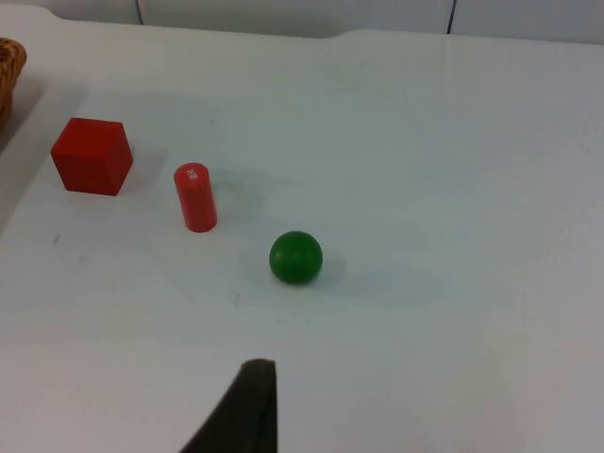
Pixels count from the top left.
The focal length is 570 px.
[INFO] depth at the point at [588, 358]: 0.43 m
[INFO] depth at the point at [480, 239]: 0.51 m
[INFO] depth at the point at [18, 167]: 0.56 m
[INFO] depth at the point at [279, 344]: 0.44 m
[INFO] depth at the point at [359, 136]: 0.60 m
